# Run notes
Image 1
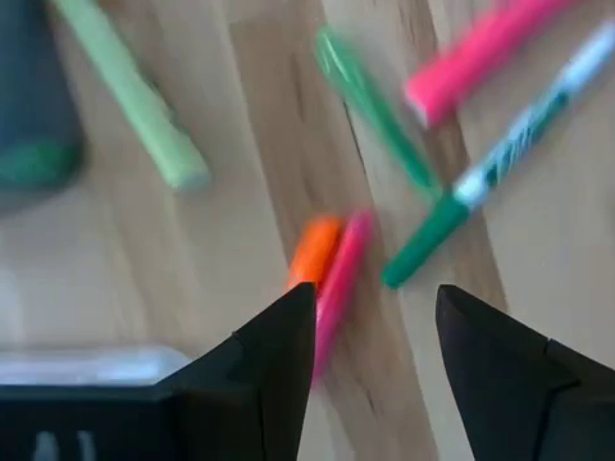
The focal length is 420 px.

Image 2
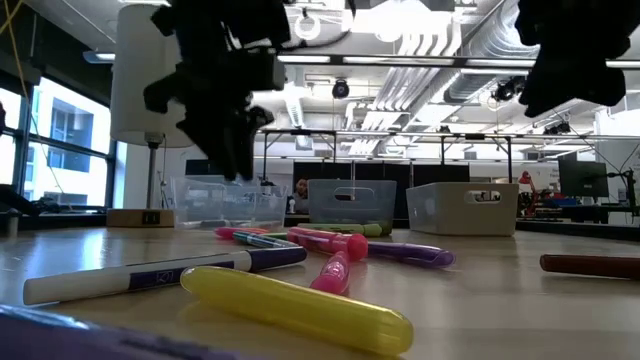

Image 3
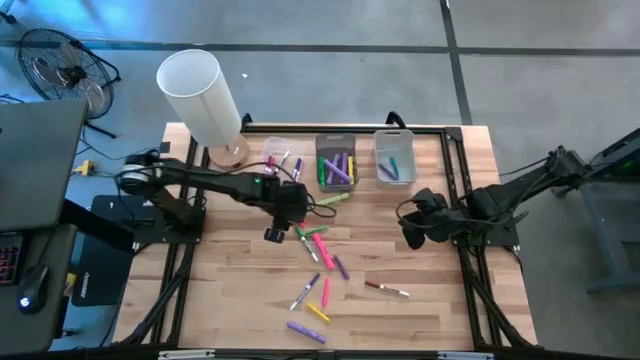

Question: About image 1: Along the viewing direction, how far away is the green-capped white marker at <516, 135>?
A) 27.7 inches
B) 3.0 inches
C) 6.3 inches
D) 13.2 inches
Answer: C

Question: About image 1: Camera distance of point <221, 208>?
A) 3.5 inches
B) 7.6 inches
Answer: B

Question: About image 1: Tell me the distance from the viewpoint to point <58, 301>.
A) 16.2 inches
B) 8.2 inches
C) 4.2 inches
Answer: B

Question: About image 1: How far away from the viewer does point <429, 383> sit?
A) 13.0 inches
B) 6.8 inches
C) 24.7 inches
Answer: B

